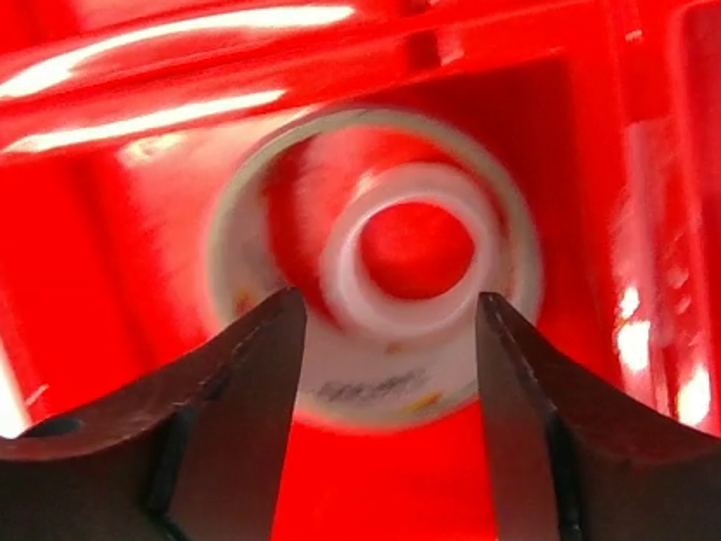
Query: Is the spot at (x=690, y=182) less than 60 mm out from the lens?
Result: No.
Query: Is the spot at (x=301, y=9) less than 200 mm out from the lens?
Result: Yes.
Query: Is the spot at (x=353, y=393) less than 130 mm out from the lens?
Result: No.
